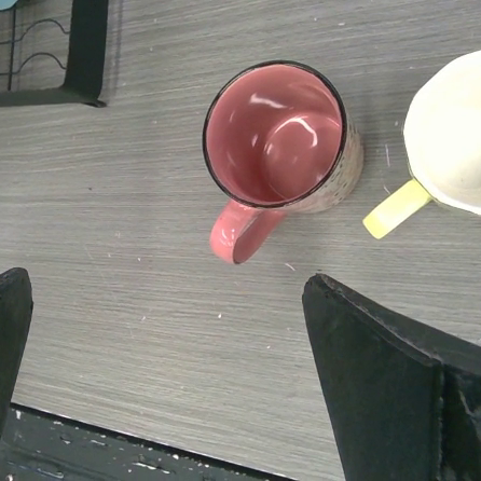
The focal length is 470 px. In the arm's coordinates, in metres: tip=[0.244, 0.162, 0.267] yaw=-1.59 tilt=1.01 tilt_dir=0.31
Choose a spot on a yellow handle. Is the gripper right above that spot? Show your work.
Yellow handle: at (411, 197)
Spot straight below the gripper: (316, 266)
Error right in the picture ≈ 0.070 m
Error up in the picture ≈ 0.040 m
Picture right, in the arm's axes = (cos(yaw), sin(yaw)) = (cos(-1.59), sin(-1.59)) = (-0.019, -1.000)
Picture up, in the arm's axes = (-sin(yaw), cos(yaw)) = (1.000, -0.019)
Move = error right × picture right + error up × picture up = 0.070 × (-0.019, -1.000) + 0.040 × (1.000, -0.019) = (0.039, -0.071) m
Target = tip + move = (0.244, 0.162) + (0.039, -0.071) = (0.283, 0.091) m
Distance to move = √(0.039² + (-0.071)²) = 0.081 m
Lined up (within 0.02 m)? 0.081 ≥ 0.02, so no
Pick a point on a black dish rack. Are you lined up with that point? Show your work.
Black dish rack: at (21, 68)
Spot straight below the gripper: (316, 266)
Error right in the picture ≈ -0.297 m
Error up in the picture ≈ 0.209 m
Picture right, in the arm's axes = (cos(yaw), sin(yaw)) = (cos(-1.59), sin(-1.59)) = (-0.019, -1.000)
Picture up, in the arm's axes = (-sin(yaw), cos(yaw)) = (1.000, -0.019)
Move = error right × picture right + error up × picture up = -0.297 × (-0.019, -1.000) + 0.209 × (1.000, -0.019) = (0.215, 0.293) m
Target = tip + move = (0.244, 0.162) + (0.215, 0.293) = (0.459, 0.455) m
Distance to move = √(0.215² + 0.293²) = 0.363 m
Lined up (within 0.02 m)? 0.363 ≥ 0.02, so no
